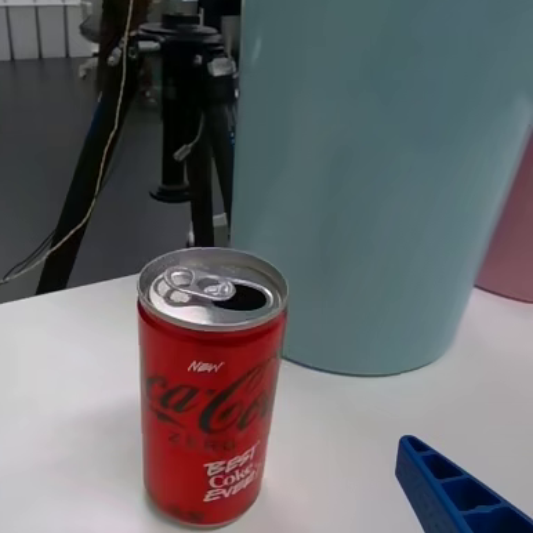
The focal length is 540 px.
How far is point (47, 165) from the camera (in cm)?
307.7
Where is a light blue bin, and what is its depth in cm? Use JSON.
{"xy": [388, 123], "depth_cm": 22.7}
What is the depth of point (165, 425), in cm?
19.3
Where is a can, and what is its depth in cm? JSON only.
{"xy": [211, 387], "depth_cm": 17.7}
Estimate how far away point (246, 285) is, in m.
0.189
